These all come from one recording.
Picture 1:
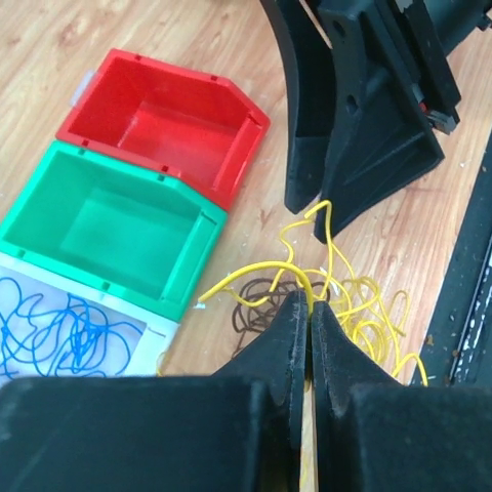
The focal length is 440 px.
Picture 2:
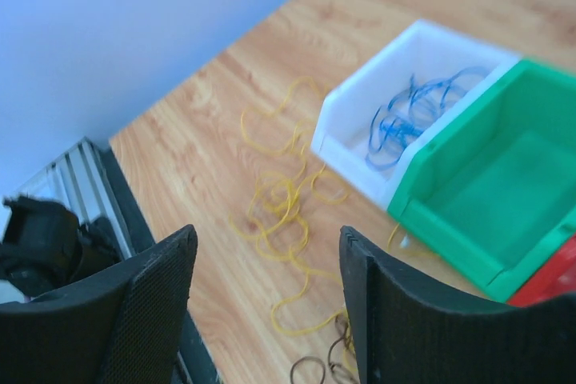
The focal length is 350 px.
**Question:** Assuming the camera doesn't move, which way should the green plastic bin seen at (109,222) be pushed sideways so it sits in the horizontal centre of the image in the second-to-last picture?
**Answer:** right

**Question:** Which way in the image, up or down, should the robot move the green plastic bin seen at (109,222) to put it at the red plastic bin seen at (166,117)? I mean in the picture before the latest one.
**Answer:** up

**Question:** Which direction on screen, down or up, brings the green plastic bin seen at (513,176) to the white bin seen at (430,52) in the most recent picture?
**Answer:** up

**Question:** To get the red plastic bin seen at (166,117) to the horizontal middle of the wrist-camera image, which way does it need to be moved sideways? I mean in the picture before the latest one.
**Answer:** right

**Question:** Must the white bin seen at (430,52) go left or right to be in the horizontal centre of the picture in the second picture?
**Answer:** left

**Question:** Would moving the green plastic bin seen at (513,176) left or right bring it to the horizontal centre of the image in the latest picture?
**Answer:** left

